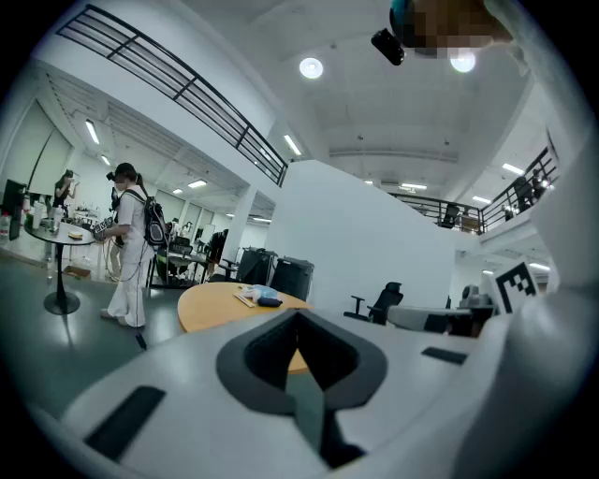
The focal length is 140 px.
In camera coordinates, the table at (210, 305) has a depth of 65.7 centimetres.
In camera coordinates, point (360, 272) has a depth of 227.9 centimetres.
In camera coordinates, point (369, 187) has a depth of 253.1 centimetres.
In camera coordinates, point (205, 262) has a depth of 232.0 centimetres.
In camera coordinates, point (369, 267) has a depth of 224.6 centimetres.
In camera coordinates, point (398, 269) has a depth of 204.7 centimetres.
